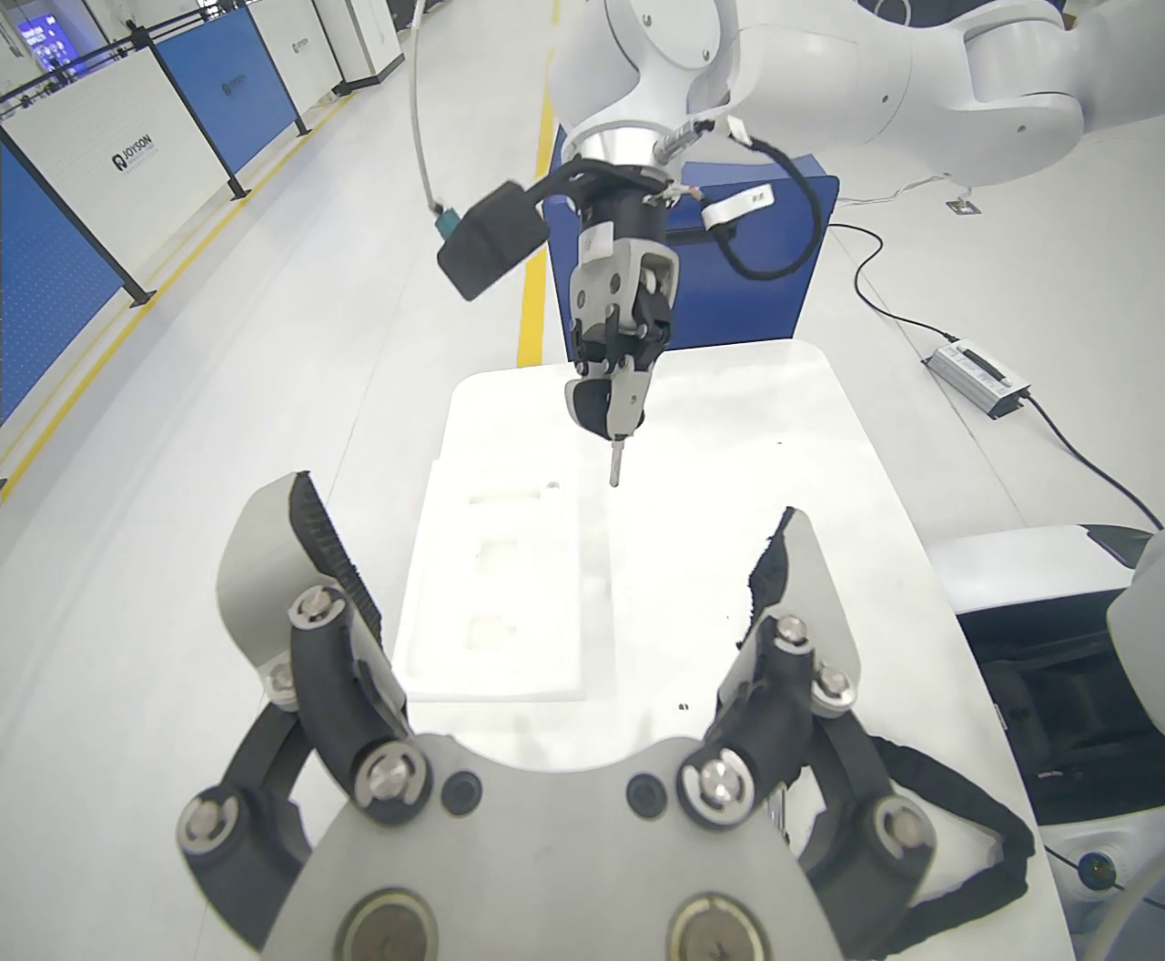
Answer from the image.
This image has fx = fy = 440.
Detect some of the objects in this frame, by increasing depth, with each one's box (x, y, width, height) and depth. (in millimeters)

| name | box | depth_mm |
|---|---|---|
| white foam tray | [392, 459, 191, 243] | 477 |
| blue partition panel | [543, 157, 296, 202] | 710 |
| silver power adapter | [924, 339, 106, 80] | 1220 |
| blue partition panel | [157, 9, 139, 164] | 3097 |
| white partition panel | [249, 0, 94, 115] | 3901 |

